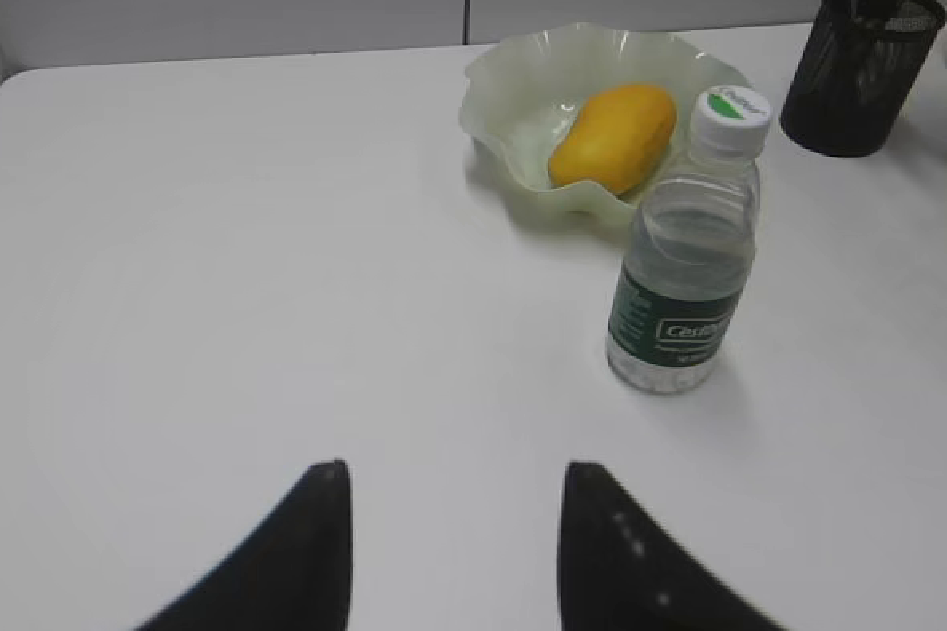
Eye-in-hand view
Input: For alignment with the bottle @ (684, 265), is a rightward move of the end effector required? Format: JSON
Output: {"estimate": true}
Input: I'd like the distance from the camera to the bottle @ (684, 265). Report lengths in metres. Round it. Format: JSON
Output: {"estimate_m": 0.37}
